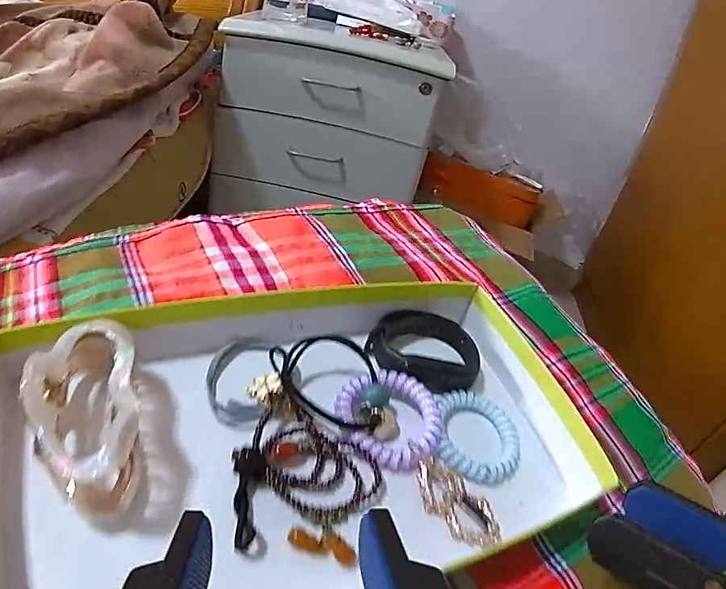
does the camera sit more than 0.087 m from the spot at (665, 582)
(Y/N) Y
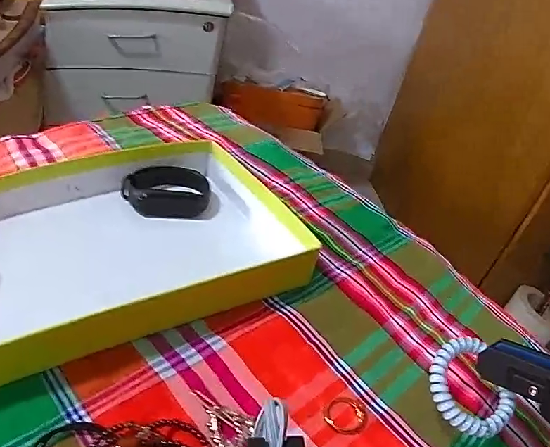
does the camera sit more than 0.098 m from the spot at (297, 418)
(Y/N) Y
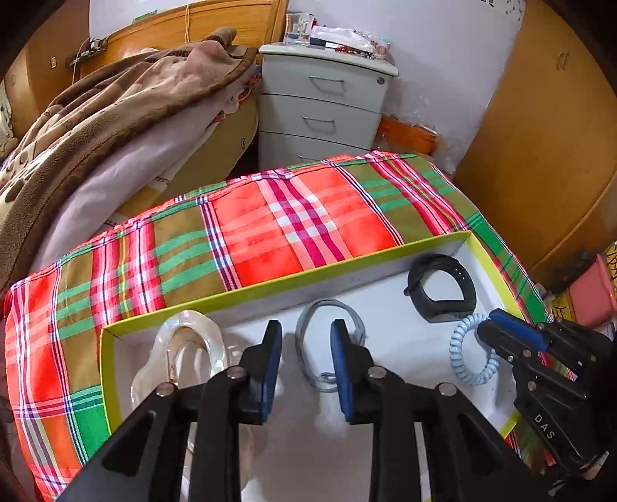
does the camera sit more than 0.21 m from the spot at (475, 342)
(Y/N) N
